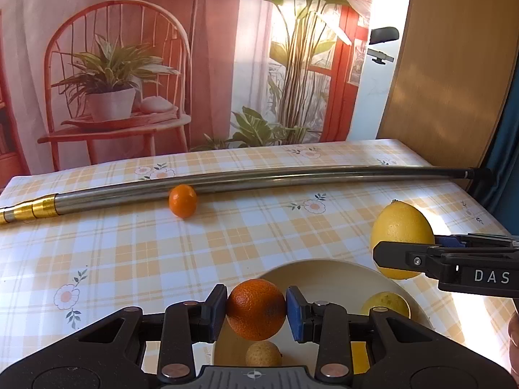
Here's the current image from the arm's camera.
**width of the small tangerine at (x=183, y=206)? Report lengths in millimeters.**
34 mm

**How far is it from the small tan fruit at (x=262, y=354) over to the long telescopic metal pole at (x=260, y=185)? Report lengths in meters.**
0.239 m

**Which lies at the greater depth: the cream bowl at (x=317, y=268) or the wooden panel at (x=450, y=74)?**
the wooden panel

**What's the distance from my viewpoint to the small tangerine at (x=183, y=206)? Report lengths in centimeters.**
30.5 cm

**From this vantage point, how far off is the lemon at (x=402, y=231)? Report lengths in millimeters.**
177 mm

